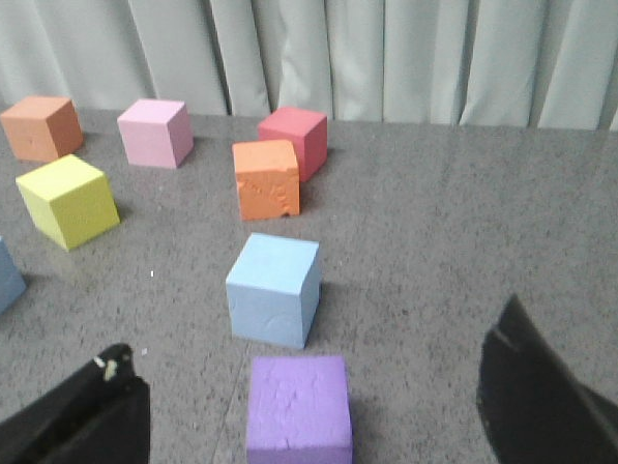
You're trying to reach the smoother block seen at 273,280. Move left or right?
Left.

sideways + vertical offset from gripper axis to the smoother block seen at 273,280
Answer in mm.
Left 24 millimeters; down 92 millimeters.

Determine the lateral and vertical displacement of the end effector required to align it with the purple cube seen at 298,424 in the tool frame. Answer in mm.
Left 4 millimeters; down 128 millimeters.

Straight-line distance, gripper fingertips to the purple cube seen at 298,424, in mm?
185 millimeters.

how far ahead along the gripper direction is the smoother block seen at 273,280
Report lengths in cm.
24.5 centimeters.

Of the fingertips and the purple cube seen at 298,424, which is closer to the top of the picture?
The fingertips.

